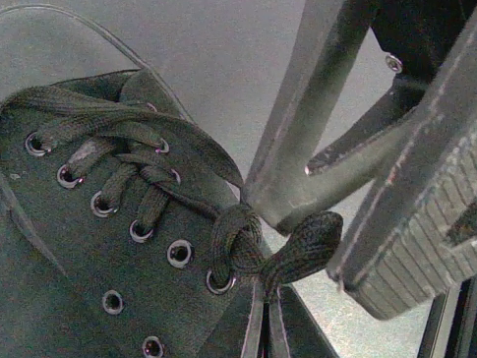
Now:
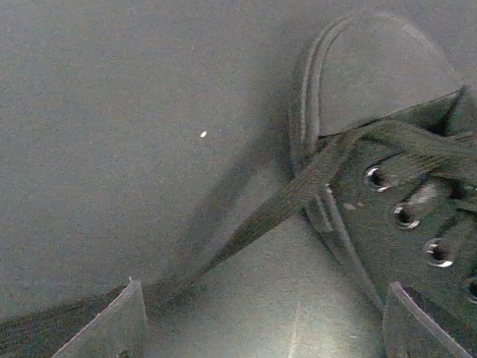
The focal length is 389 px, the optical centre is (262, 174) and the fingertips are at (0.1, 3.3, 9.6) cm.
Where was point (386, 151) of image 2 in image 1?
[43, 117]
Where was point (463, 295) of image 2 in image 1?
[130, 237]
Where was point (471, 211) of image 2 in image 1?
[134, 162]
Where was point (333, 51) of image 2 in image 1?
out of view
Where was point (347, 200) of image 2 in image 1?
[13, 170]
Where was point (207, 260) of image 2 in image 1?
out of view
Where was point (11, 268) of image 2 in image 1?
out of view
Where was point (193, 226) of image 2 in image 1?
out of view
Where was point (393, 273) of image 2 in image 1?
[65, 233]
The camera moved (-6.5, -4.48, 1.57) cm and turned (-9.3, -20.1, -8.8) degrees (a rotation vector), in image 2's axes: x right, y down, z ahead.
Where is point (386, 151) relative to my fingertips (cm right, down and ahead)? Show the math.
Same point in image 1: (43, 117)
Lens distortion: small
With the camera's turn undone = (43, 117) rotated by (9.3, 20.1, 8.8) degrees = (208, 40)
Shift in x = 208 − 386 = -178 px
Pixels from centre = 208 − 262 = -54 px
Depth = (focal length × move right − pixels from centre × move ahead) ÷ shift = (389 × (-6.5) − (-54) × 1.57) ÷ (-178) = (-2528.5 − (-84.78)) ÷ (-178) = -2443.72 ÷ (-178) = 13.7 cm
Right of the camera = (x − centre x) × depth ÷ focal length = (386 − 262) × 13.7 ÷ 389 = 4.4 cm
Down from the camera = (y − centre y) × depth ÷ focal length = (151 − 174) × 13.7 ÷ 389 = -0.8 cm
From the fingertips = (right, down, depth) − fingertips = (4.4, -0.8, 13.7) − (0.1, 3.3, 9.6) = (4.3, -4.1, 4.1) cm
If I closed now, would that point be between the fingertips? no
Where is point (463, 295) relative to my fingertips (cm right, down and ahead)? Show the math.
Same point in image 1: (130, 237)
Lens distortion: small
With the camera's turn undone = (130, 237) rotated by (9.3, 20.1, 8.8) degrees = (269, 162)
Shift in x = 269 − 463 = -194 px
Pixels from centre = 269 − 262 = 7 px
Depth = (focal length × move right − pixels from centre × move ahead) ÷ shift = (389 × (-6.5) − 7 × 1.57) ÷ (-194) = (-2528.5 − 10.99) ÷ (-194) = -2539.49 ÷ (-194) = 13.1 cm
Right of the camera = (x − centre x) × depth ÷ focal length = (463 − 262) × 13.1 ÷ 389 = 6.8 cm
Down from the camera = (y − centre y) × depth ÷ focal length = (295 − 174) × 13.1 ÷ 389 = 4.1 cm
From the fingertips = (right, down, depth) − fingertips = (6.8, 4.1, 13.1) − (0.1, 3.3, 9.6) = (6.7, 0.8, 3.5) cm
If I closed now, would that point be between the fingertips? no
